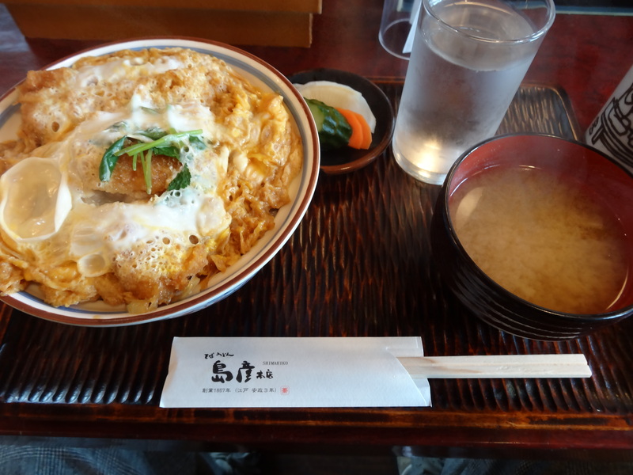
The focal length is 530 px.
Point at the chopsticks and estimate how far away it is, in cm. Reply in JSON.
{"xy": [498, 366], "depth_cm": 25.3}
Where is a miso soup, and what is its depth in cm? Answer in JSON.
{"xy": [542, 238], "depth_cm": 26.4}
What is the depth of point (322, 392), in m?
0.244
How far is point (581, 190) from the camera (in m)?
0.276
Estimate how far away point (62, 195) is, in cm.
23.9
